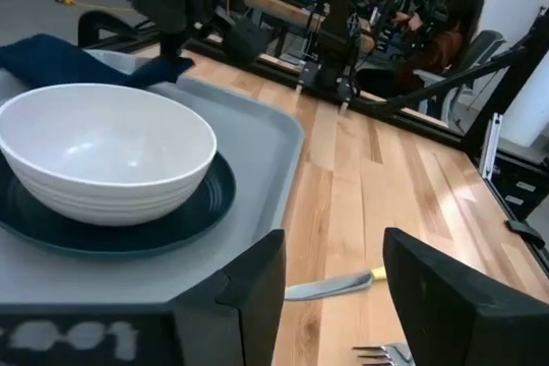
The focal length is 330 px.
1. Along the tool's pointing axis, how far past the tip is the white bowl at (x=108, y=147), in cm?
20.2 cm forward.
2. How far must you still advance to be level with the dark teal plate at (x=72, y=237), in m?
Close to 0.114 m.
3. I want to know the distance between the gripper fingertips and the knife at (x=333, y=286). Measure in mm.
Distance is 213 mm.
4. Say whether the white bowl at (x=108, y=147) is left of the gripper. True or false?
true
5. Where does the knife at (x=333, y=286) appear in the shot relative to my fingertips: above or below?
In the shot, the knife at (x=333, y=286) is below the fingertips.
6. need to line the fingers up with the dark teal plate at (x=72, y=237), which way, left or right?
Confirmed: left.
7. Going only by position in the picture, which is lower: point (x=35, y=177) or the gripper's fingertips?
In the picture, the gripper's fingertips appear lower than point (x=35, y=177).
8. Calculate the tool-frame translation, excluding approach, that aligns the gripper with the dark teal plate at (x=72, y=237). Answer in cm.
Shift 18.2 cm left and 6.1 cm down.
